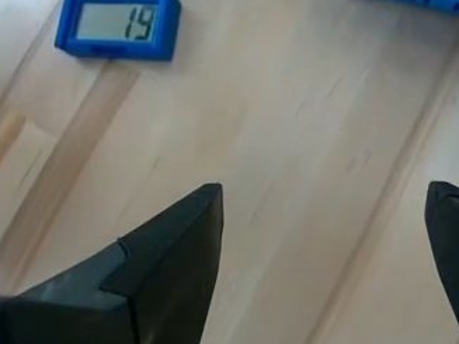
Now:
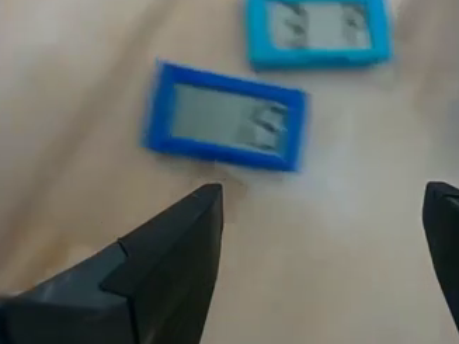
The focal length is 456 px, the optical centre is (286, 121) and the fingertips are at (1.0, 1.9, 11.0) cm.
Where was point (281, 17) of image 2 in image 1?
out of view
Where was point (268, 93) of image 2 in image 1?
out of view
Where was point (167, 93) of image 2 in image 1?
[73, 9]
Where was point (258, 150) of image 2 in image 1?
[134, 41]
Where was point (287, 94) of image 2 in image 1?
out of view
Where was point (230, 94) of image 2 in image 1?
[118, 3]
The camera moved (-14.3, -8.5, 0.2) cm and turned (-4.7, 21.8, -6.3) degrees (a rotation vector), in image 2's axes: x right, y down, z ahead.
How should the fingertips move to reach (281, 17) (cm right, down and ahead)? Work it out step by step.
Same point in image 1: out of view, so can't triangulate
Depth ≈ 19.7 cm
Right of the camera = (x - centre x) * depth / focal length = (281 - 286) * 19.7 / 456 = -0.2 cm
Down from the camera = (y - centre y) * depth / focal length = (17 - 121) * 19.7 / 456 = -4.5 cm
From the fingertips = (right, down, depth) - fingertips = (-0.2, -4.5, 19.7) - (1.0, 1.9, 11.0) = (-1.2, -6.4, 8.7) cm
If I closed now, would that point be between the fingertips? no
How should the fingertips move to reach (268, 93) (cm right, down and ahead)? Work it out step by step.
Same point in image 1: out of view, so can't triangulate
Depth ≈ 18.8 cm
Right of the camera = (x - centre x) * depth / focal length = (268 - 286) * 18.8 / 456 = -0.7 cm
Down from the camera = (y - centre y) * depth / focal length = (93 - 121) * 18.8 / 456 = -1.2 cm
From the fingertips = (right, down, depth) - fingertips = (-0.7, -1.2, 18.8) - (1.0, 1.9, 11.0) = (-1.7, -3.1, 7.8) cm
If I closed now, would that point be between the fingertips? no
